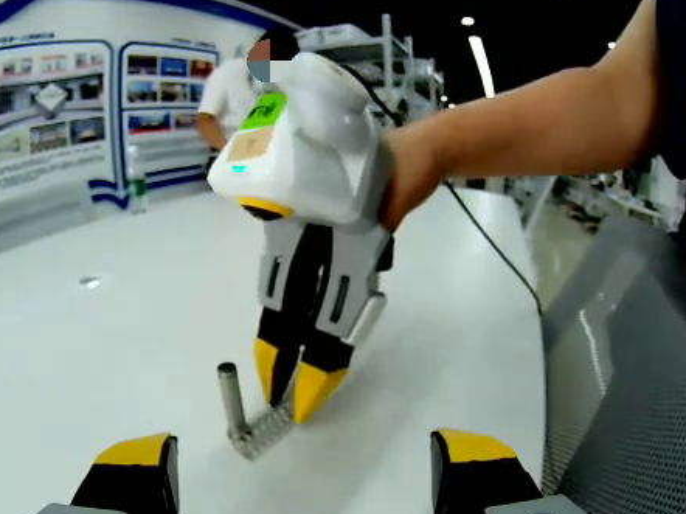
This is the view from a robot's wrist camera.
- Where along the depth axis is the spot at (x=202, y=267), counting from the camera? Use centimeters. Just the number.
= 46.2
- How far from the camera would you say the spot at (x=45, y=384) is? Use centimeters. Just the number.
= 18.4
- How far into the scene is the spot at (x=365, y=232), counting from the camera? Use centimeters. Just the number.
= 17.1
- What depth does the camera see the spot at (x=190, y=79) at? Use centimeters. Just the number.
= 211.0
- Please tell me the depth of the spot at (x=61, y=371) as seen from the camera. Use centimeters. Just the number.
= 20.5
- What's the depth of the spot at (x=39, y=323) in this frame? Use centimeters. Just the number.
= 27.1
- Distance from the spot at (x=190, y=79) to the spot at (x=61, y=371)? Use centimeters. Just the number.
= 259.3
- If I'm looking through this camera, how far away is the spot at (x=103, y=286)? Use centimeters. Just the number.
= 38.4
